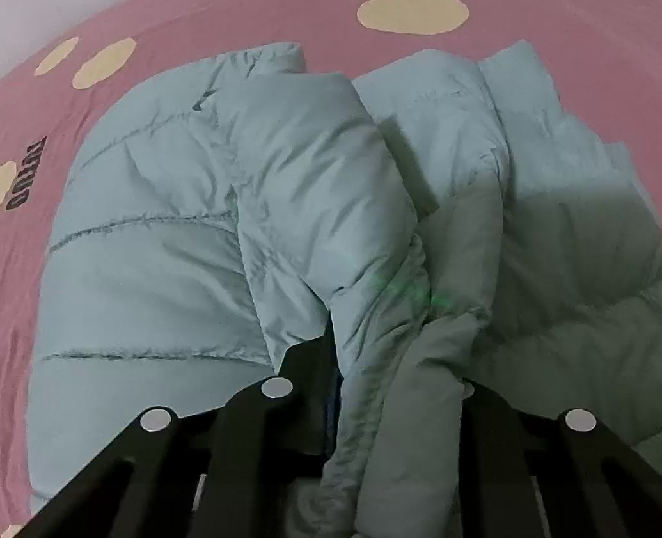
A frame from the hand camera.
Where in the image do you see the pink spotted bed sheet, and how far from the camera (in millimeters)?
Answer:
(x=626, y=27), 239 mm
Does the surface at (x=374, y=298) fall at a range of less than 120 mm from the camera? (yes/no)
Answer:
Yes.
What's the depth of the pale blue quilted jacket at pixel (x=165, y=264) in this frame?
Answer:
118 mm.
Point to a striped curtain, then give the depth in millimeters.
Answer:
I don't see a striped curtain.
